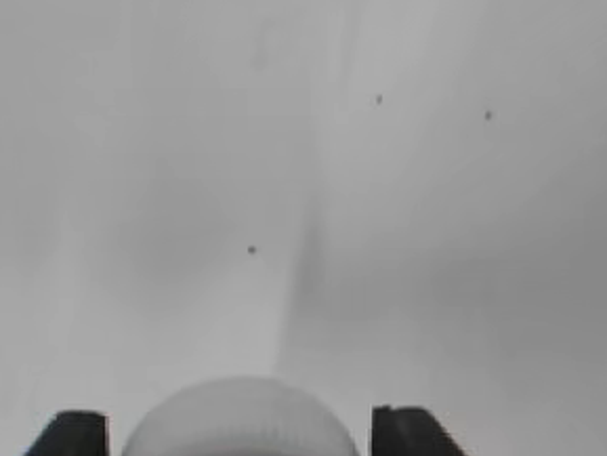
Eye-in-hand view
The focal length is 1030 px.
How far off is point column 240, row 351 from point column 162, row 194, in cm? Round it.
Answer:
2
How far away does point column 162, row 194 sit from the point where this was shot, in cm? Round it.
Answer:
13
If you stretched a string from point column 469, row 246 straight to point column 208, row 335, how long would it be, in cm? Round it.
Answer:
4
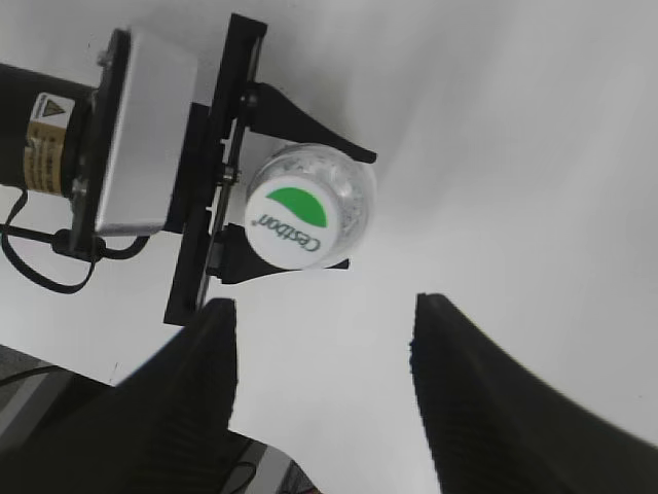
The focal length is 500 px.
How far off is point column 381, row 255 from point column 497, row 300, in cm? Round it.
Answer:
8
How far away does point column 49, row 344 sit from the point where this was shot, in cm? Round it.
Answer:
36
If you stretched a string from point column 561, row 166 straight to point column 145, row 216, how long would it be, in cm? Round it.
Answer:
25
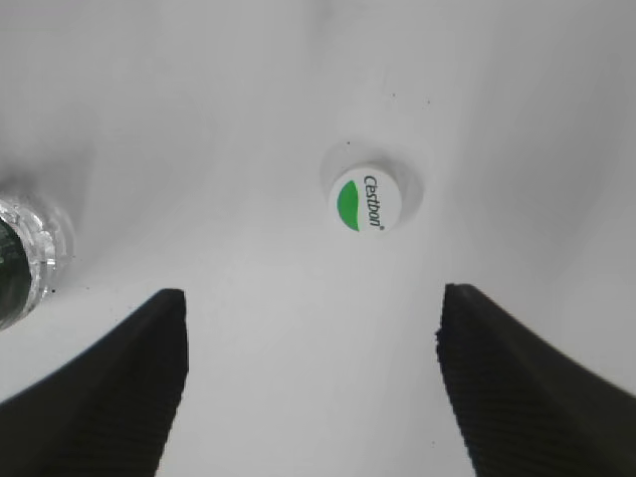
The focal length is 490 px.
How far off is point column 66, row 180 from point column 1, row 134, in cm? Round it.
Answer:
3
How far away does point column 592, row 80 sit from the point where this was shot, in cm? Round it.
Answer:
19
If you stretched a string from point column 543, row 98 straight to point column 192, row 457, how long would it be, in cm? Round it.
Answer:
22
